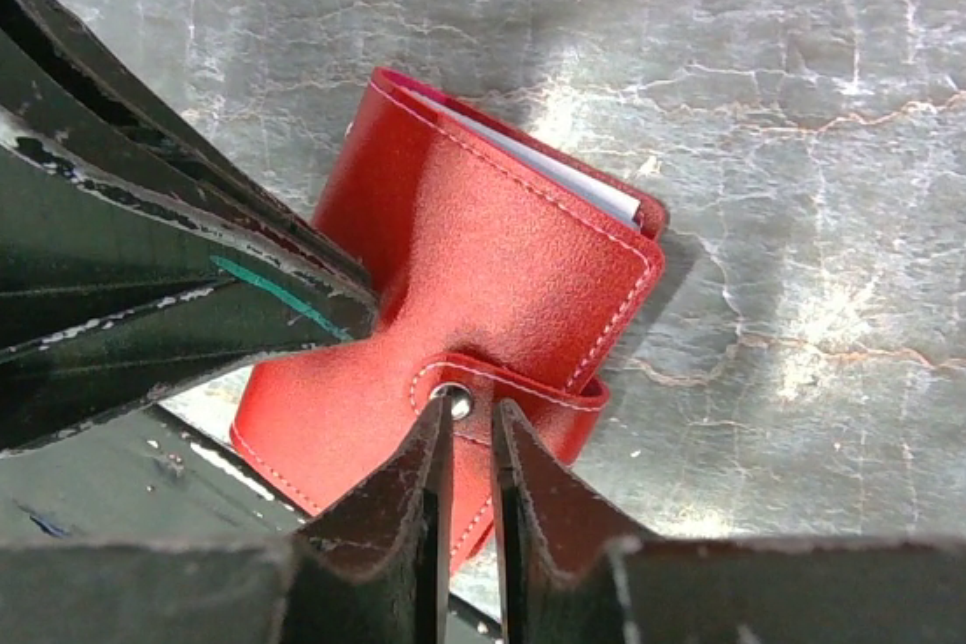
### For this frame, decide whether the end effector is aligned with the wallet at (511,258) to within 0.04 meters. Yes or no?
Yes.

